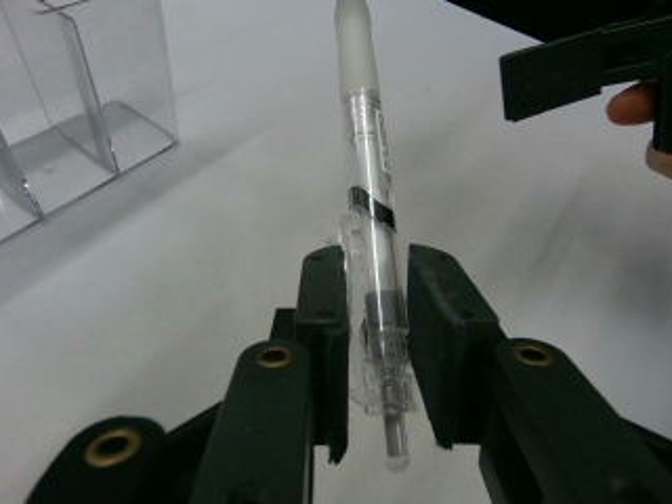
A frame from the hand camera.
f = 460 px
Let me know the depth of the surface at (177, 366). Tell me briefly.
=> 17.5 centimetres or so.
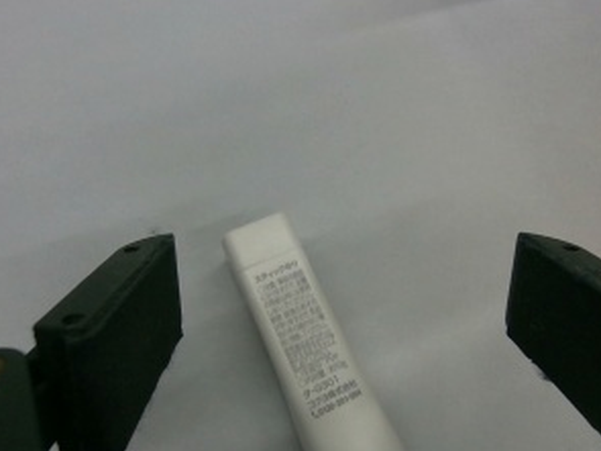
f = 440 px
Let me know the depth of the surface at (31, 203). Tell me briefly.
=> 13.6 centimetres or so.
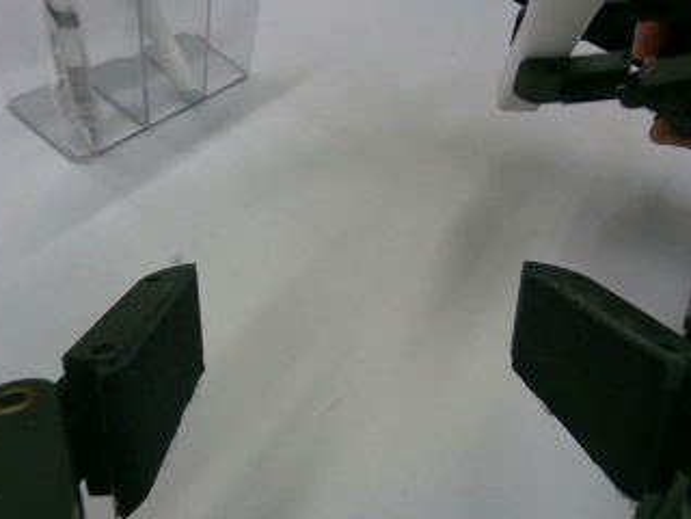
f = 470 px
Let me know the depth of the surface at (208, 145). Tell me briefly.
=> 24.9 centimetres or so.
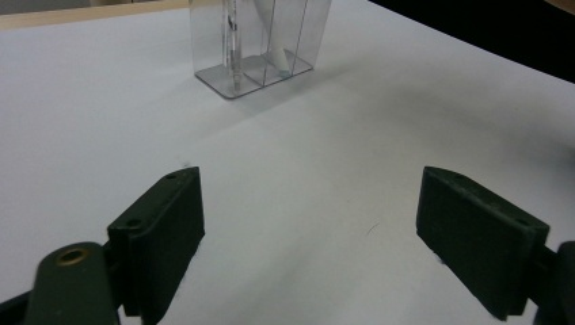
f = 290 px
Let me know the depth of the surface at (63, 221). Tell me briefly.
=> 16.1 centimetres or so.
